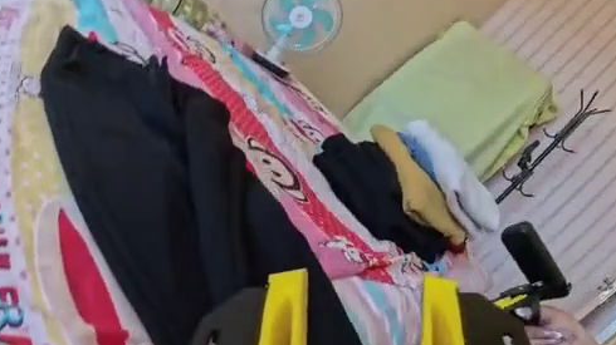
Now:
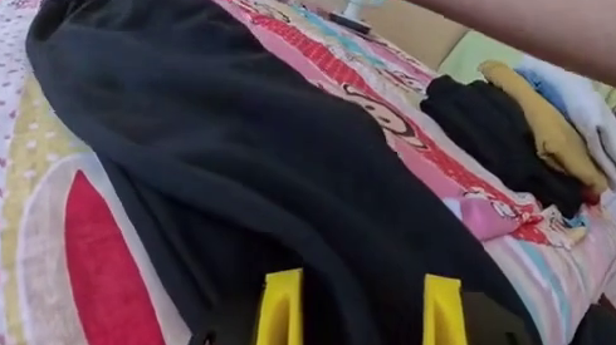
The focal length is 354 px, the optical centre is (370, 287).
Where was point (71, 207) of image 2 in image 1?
[61, 237]
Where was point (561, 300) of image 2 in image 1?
[393, 326]
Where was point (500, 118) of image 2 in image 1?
[377, 177]
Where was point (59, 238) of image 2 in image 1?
[58, 257]
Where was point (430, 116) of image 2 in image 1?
[320, 169]
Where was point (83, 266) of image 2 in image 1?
[74, 276]
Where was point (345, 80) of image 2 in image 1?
[250, 133]
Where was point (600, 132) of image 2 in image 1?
[458, 194]
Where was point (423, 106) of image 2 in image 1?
[315, 159]
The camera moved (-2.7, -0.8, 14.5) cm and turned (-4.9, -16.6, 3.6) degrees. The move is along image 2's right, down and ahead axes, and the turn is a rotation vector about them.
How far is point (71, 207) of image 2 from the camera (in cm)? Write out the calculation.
Same point in image 1: (61, 237)
Lens distortion: too large to triangulate
Depth ≈ 14.8 cm
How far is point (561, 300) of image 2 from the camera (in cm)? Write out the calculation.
Same point in image 1: (393, 326)
Lens distortion: too large to triangulate
Depth ≈ 38.2 cm
